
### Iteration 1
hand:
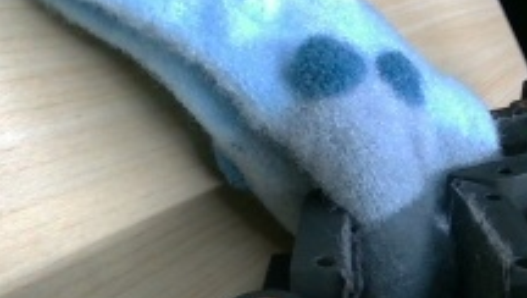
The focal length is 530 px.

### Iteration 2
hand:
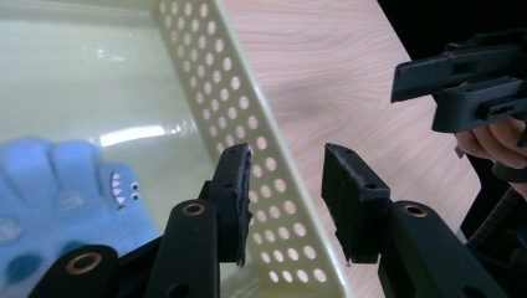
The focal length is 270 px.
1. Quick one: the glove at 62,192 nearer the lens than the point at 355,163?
no
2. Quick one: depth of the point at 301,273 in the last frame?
17.5 centimetres
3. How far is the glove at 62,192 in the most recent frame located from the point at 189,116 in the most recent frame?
10.9 centimetres
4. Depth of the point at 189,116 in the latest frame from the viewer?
23.1 centimetres
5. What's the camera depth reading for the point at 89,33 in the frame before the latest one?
10.5 centimetres
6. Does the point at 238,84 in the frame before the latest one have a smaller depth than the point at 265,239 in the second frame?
yes
